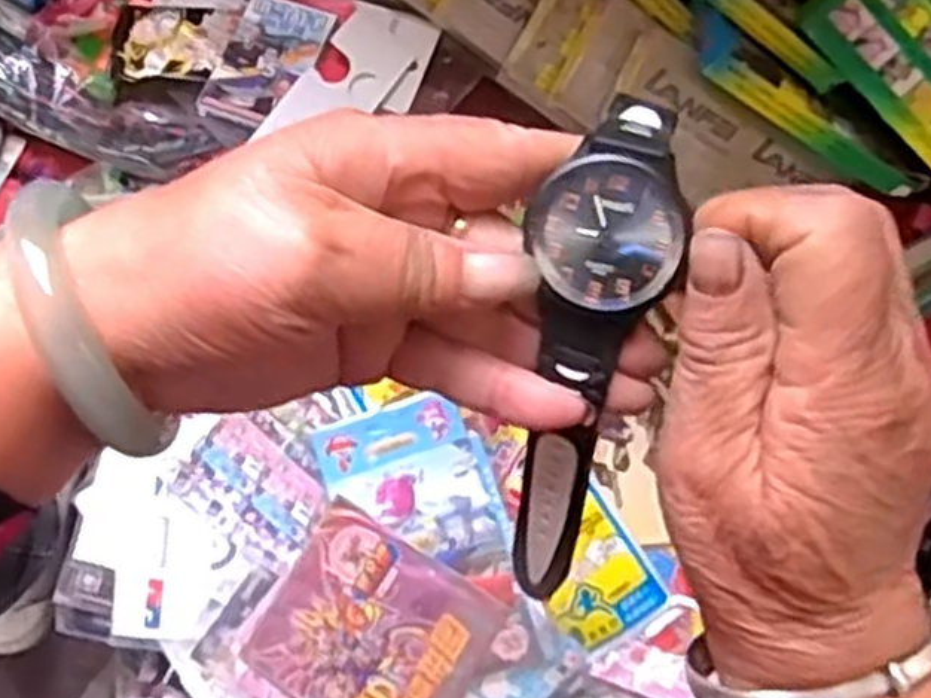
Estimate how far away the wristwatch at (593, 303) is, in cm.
28.2
